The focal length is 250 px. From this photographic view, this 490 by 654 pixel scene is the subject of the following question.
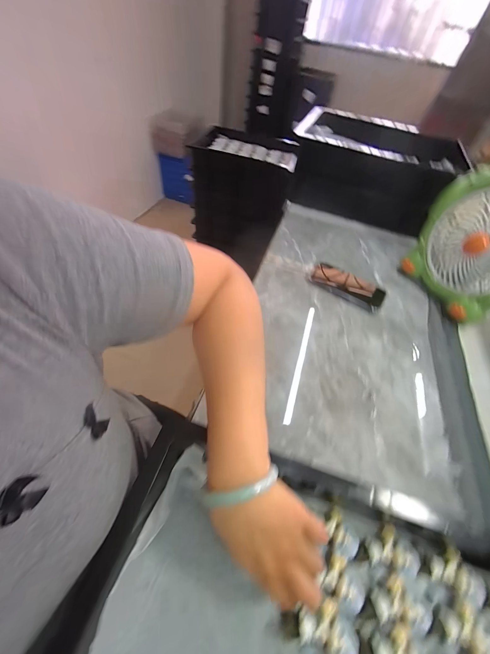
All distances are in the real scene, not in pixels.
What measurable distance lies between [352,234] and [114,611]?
0.804m

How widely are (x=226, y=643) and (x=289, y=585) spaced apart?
0.096 metres

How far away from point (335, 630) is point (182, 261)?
354mm

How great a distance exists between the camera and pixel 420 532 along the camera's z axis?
29.0 centimetres

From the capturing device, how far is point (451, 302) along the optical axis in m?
0.526

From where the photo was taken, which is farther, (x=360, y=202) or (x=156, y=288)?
(x=360, y=202)

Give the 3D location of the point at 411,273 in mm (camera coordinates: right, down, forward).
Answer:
(385, -124, 581)

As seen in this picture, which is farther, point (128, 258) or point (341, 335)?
point (341, 335)

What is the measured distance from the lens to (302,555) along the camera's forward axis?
0.696 feet

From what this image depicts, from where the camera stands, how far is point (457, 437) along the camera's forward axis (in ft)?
1.278

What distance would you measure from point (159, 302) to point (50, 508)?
14.7cm

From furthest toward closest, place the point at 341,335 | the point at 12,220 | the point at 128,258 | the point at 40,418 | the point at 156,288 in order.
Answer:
the point at 341,335 → the point at 156,288 → the point at 128,258 → the point at 40,418 → the point at 12,220

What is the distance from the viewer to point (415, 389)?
42.7cm

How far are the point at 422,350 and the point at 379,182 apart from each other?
441 mm

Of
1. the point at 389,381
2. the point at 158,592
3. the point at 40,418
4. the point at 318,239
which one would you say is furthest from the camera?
the point at 318,239

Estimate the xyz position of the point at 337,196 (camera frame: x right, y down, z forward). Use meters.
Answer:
(0.265, -0.373, 0.718)

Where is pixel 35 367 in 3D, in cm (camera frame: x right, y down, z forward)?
(-12.2, 2.4, 14.6)

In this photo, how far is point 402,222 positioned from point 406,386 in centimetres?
48.0

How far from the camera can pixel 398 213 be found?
669 millimetres

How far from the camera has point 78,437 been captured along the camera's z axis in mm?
168

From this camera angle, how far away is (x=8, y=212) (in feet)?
0.413

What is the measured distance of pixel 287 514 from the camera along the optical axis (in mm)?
211

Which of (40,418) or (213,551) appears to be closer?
(40,418)
